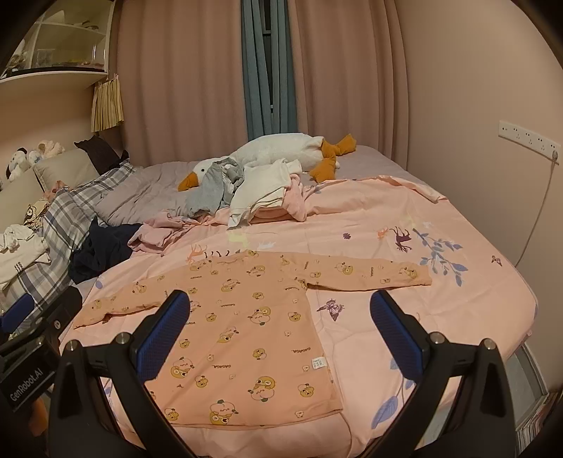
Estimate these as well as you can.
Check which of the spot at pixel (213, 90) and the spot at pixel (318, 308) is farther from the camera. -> spot at pixel (213, 90)
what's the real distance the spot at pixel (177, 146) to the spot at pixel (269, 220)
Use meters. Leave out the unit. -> 1.17
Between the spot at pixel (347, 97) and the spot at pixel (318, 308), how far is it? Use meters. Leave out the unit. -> 1.44
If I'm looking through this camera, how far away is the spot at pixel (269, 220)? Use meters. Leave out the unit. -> 0.76
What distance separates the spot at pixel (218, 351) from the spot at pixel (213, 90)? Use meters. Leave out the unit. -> 1.55
